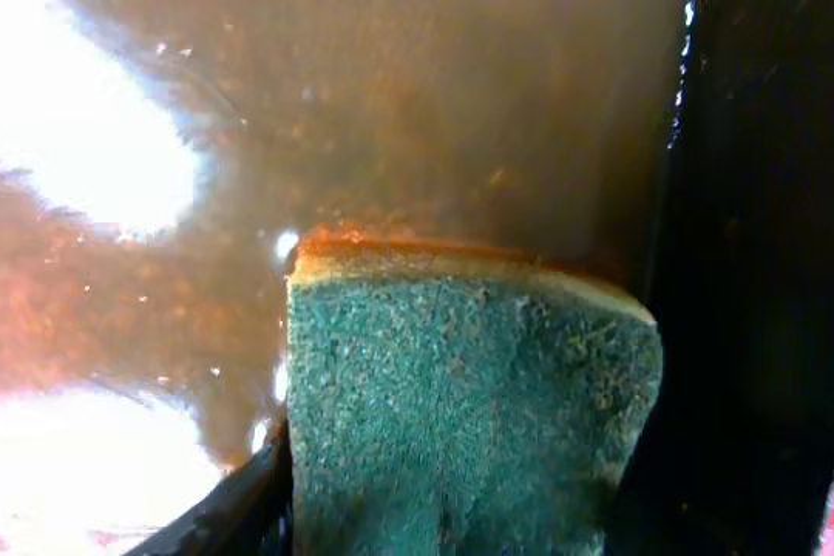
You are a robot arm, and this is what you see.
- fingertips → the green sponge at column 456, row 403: 0.03 m.
